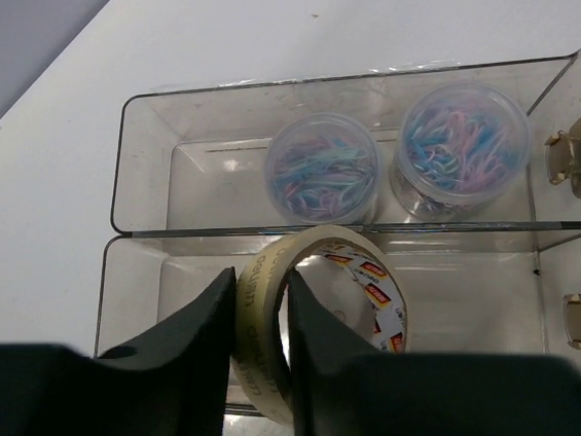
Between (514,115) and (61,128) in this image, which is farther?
(61,128)

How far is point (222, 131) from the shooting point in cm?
25.9

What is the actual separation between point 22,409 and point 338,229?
140 millimetres

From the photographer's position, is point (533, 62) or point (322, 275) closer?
point (533, 62)

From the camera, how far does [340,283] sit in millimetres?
232

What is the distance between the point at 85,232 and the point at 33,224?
0.04m

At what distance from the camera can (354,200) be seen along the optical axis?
19.5 cm

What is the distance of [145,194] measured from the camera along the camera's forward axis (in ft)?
0.77

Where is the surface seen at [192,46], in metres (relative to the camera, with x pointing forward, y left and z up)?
(0.290, 0.070, 0.123)

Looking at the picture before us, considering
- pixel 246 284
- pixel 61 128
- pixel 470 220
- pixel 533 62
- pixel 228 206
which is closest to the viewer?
pixel 246 284

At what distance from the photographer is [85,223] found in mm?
271

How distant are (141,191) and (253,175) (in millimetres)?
70

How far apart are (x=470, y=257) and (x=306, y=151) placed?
11.0 centimetres

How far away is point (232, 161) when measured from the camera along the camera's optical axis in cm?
26.5

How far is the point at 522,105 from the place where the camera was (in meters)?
0.22

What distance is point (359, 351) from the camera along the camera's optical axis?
7.9 centimetres

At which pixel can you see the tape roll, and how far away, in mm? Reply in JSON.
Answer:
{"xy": [261, 322], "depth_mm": 120}

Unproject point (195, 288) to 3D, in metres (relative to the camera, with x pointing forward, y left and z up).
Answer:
(0.247, 0.059, -0.044)
